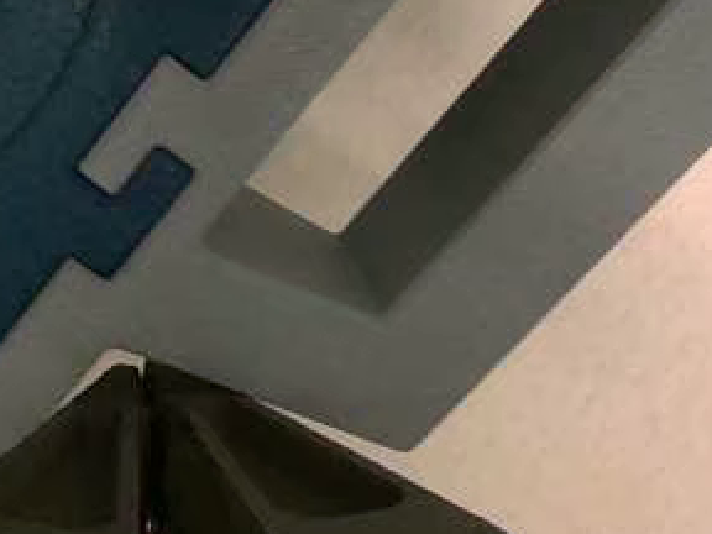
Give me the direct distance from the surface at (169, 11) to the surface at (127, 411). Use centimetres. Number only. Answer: 4.4
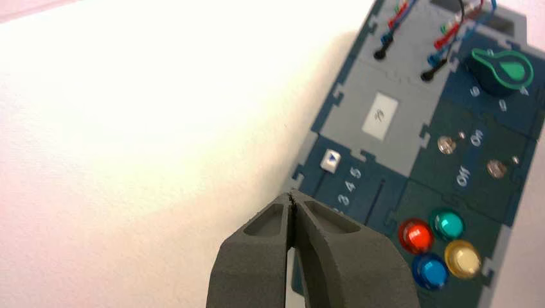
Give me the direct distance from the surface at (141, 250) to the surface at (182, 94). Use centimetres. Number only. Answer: 21.5
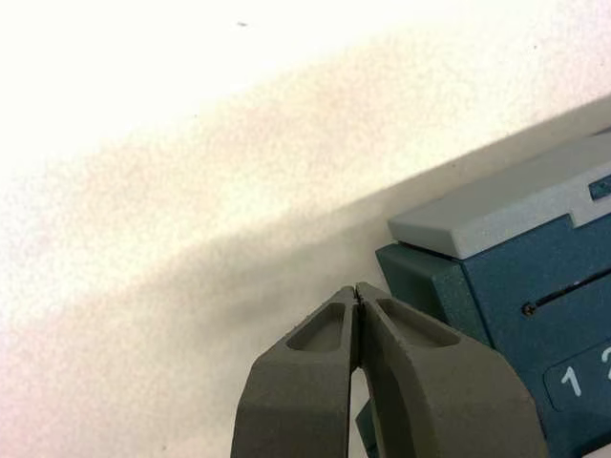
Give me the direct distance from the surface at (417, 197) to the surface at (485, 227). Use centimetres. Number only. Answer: 8.2
